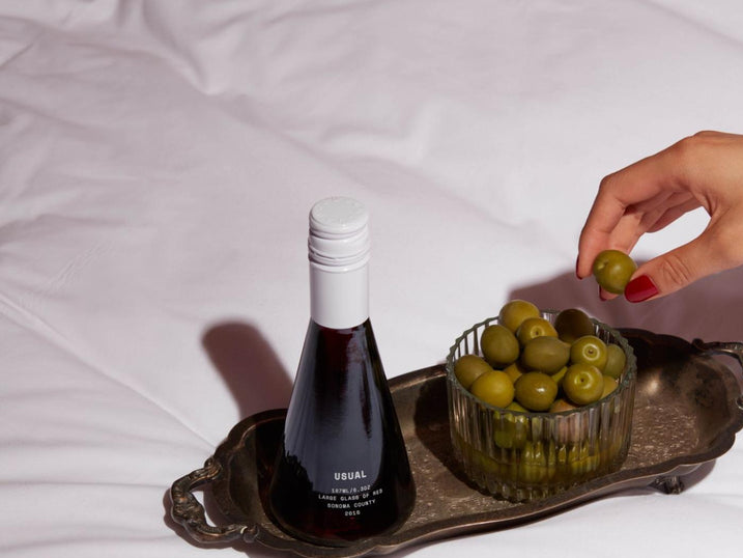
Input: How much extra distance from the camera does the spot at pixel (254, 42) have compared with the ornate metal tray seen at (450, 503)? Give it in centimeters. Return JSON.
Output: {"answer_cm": 29.8}
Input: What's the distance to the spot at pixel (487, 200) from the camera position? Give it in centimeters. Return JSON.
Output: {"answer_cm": 104.7}
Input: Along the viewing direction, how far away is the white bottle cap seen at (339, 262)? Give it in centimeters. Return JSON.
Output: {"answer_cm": 72.4}
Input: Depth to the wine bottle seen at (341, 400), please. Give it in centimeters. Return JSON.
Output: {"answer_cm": 77.7}
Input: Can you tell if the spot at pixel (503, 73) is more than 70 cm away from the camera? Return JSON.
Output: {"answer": true}
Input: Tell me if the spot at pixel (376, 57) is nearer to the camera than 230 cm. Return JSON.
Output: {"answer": true}
